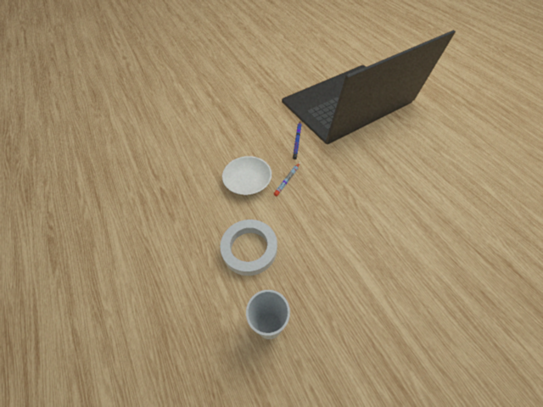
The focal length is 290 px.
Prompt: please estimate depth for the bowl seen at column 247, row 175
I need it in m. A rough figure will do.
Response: 0.70 m

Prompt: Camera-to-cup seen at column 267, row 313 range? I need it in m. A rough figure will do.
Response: 0.52 m

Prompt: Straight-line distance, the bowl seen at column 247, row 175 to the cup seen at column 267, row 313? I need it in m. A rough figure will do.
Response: 0.33 m

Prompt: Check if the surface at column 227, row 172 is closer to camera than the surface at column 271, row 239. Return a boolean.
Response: False

